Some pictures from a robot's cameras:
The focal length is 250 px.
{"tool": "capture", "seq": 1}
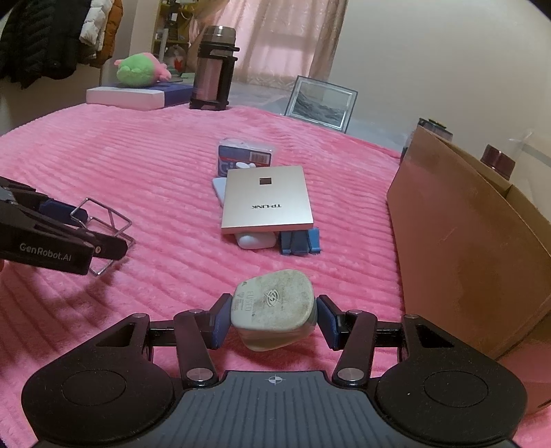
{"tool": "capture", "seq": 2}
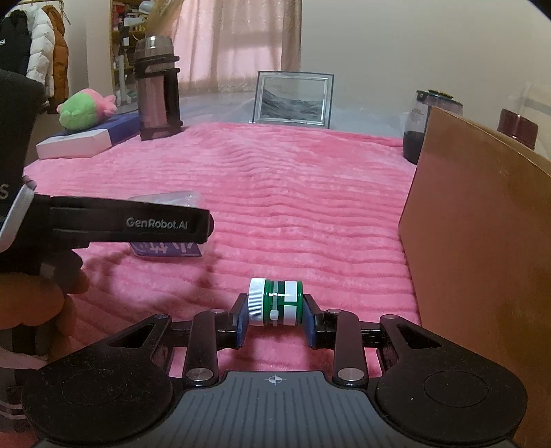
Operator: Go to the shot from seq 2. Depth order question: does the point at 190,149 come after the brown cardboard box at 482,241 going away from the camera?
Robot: Yes
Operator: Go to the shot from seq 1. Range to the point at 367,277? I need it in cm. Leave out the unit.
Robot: 24.1
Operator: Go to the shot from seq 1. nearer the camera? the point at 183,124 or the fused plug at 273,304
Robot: fused plug at 273,304
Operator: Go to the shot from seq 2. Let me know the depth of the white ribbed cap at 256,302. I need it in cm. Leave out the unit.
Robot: 13.5
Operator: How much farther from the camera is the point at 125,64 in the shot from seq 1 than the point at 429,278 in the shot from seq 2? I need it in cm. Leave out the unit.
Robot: 45.9
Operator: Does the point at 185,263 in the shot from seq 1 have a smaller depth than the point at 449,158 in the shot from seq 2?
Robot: No
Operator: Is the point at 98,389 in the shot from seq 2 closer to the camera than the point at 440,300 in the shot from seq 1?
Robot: Yes
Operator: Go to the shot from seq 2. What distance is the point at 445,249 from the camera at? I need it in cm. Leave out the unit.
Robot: 13.7
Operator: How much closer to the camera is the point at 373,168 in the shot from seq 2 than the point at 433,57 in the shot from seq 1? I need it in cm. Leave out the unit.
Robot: 53.6
